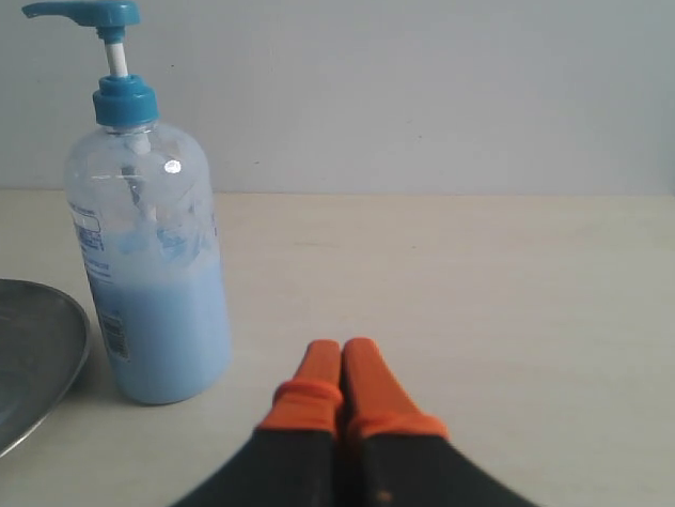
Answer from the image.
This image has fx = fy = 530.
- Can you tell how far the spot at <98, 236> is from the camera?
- Approx. 315 millimetres.
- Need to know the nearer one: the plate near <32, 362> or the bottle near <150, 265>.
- The bottle.
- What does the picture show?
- A clear pump bottle partly filled with light blue liquid stands on a pale tabletop beside a dark grey dish, with orange-tipped gripper fingers in the foreground.
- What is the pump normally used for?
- dispensing liquid, such as soap
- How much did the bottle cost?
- The photo doesn't show its price, so I can't tell.
